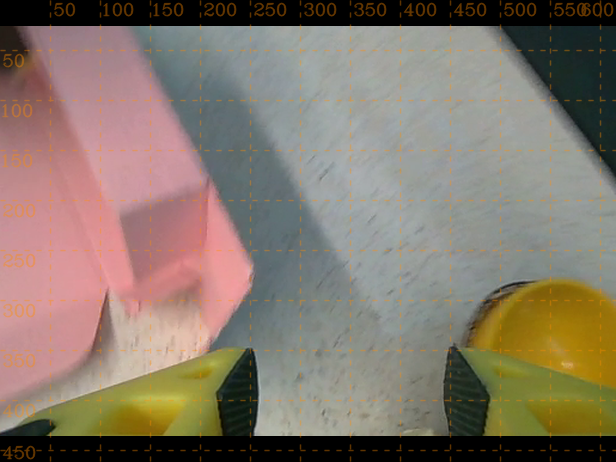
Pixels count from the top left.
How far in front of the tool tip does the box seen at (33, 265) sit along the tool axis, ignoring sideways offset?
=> 0.135 m.
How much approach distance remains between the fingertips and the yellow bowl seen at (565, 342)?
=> 0.140 m.
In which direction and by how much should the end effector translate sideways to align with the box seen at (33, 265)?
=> Left by 0.167 m.
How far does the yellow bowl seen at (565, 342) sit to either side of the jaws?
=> Right by 0.127 m.
